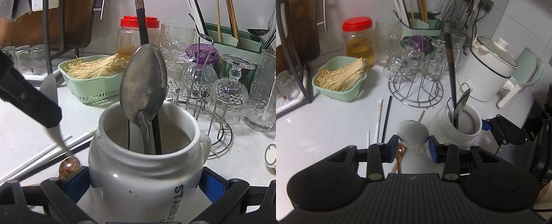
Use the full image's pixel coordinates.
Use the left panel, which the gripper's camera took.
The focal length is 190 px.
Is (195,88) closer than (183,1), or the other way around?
(195,88)

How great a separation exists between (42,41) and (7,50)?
13.8 cm

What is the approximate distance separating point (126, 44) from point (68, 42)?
0.160 metres

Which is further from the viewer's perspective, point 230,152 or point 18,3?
point 18,3

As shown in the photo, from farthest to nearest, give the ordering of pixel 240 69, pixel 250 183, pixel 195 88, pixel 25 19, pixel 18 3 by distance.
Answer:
pixel 25 19
pixel 18 3
pixel 195 88
pixel 240 69
pixel 250 183

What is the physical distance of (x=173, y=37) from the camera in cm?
38.4

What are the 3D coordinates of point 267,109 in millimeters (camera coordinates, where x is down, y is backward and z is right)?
(-7, -282, 225)

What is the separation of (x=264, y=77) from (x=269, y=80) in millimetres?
12

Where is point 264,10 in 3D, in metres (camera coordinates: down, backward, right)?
(-0.274, -0.374, 0.328)

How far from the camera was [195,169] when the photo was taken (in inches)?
3.96

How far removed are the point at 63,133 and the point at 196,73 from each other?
24.2 cm

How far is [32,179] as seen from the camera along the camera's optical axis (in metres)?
0.216

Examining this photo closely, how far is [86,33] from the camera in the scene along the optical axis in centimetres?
44.7

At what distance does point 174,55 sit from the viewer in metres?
0.301

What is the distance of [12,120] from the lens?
31.9cm

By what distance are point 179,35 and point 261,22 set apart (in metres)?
0.249

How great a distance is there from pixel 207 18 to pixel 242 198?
47.8 centimetres

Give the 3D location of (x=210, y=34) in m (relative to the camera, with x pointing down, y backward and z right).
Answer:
(-0.175, -0.387, 0.160)

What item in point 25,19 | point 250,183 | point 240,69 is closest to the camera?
point 250,183

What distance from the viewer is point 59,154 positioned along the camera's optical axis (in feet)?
0.849

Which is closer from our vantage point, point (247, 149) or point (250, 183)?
point (250, 183)

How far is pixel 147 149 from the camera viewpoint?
4.68 inches

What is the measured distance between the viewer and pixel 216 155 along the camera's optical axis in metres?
0.278
